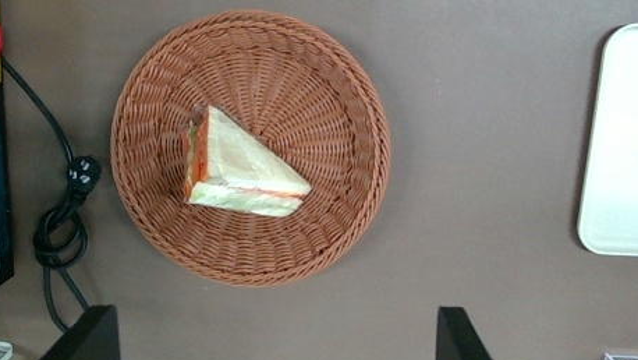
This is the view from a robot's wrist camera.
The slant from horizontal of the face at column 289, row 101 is 2°.
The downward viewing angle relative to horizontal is 75°.
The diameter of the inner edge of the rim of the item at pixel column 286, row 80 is 27.3 cm.
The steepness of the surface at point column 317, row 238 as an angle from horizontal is 53°.
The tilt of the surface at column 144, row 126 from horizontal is 58°.
